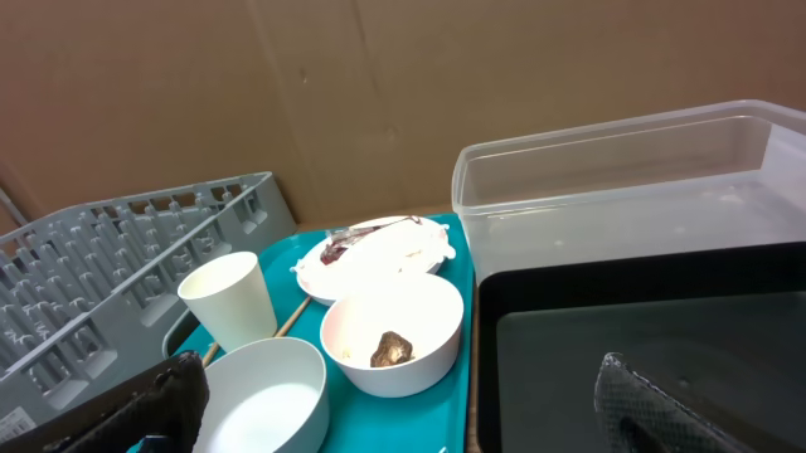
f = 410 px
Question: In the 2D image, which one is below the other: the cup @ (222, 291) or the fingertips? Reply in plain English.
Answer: In the 2D image, the fingertips are below the cup @ (222, 291).

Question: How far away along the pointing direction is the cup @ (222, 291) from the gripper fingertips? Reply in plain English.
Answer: Roughly 23.2 cm.

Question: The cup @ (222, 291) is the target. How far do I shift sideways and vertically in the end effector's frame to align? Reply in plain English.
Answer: Go 15.9 cm left and 13.3 cm down.

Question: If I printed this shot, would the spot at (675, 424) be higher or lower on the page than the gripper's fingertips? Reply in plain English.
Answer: In the shot, the spot at (675, 424) appears lower than the gripper's fingertips.

